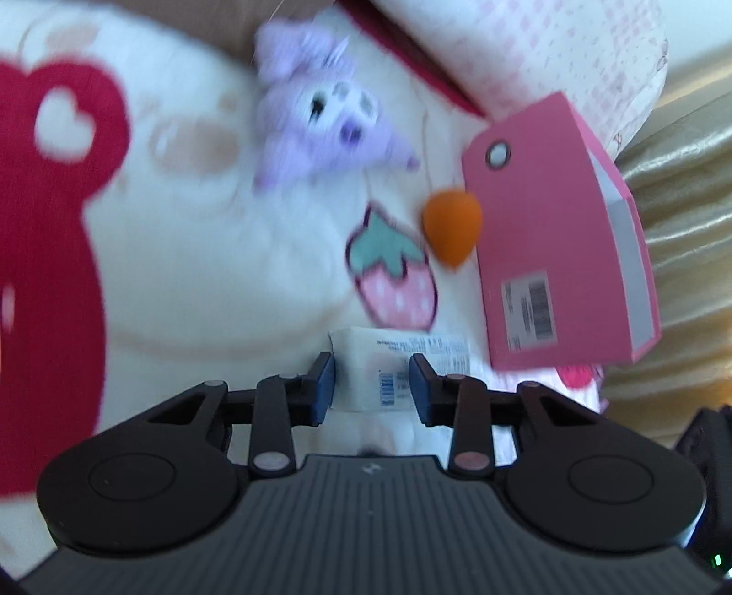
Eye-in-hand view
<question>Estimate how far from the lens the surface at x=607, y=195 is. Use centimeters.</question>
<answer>Approx. 36.9 centimeters.</answer>
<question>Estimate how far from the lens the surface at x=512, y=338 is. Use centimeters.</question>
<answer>Approx. 23.0 centimeters.</answer>
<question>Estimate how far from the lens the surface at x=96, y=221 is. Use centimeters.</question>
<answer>Approx. 10.8 centimeters.</answer>
